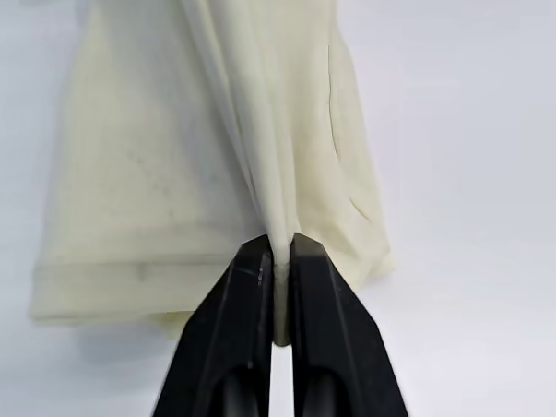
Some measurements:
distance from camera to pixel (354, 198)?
Approx. 14.0 centimetres.

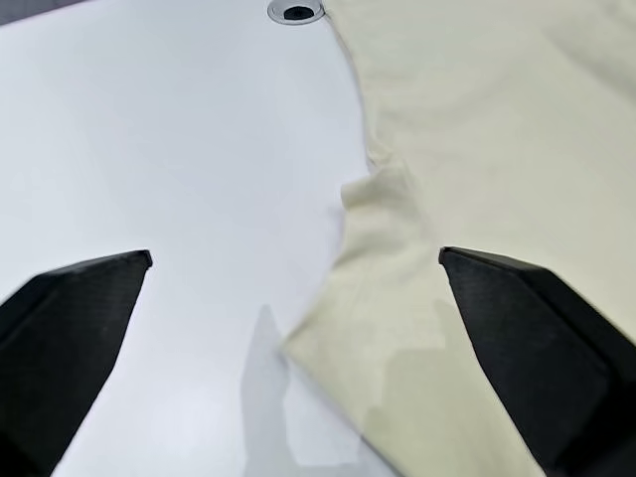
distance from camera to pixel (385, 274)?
Approx. 17.6 centimetres.

